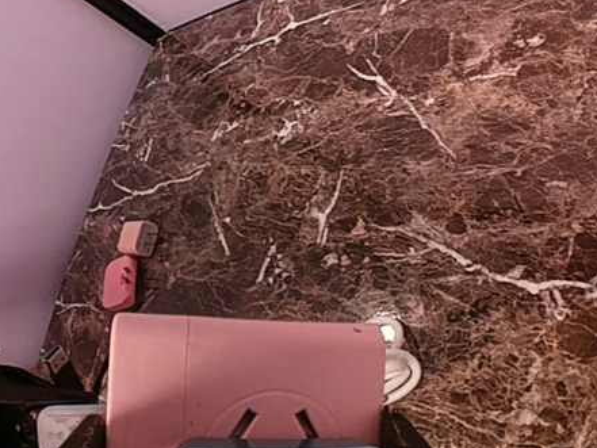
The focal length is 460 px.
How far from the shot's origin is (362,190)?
0.395 meters

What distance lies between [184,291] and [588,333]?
1.270ft

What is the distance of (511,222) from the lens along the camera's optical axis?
30.7 cm

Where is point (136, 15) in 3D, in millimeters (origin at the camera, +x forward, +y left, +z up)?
(777, 301, 395)

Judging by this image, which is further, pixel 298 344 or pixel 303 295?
pixel 303 295

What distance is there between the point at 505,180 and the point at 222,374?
29.0 cm

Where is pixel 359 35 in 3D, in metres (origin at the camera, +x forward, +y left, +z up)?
(0.464, -0.068, 0.198)

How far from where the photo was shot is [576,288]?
0.263 metres

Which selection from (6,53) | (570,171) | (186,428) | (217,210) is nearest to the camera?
(186,428)

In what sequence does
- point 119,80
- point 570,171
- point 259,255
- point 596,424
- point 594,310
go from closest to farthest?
point 596,424 → point 594,310 → point 570,171 → point 259,255 → point 119,80

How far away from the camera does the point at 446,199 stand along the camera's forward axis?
1.130ft

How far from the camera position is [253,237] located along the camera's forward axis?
0.453m

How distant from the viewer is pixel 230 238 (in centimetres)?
47.3

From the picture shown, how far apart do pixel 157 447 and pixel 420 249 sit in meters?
0.287

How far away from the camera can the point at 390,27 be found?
440mm

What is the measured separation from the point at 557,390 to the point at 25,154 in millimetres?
762

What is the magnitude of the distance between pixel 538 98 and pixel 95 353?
57.3cm

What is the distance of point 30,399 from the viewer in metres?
0.189

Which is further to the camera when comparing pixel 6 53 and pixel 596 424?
pixel 6 53

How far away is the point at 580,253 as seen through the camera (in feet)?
0.882

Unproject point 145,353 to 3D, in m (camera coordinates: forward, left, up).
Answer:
(0.087, 0.030, -0.026)

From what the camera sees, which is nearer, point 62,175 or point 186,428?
point 186,428

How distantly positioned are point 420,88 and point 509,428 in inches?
11.18
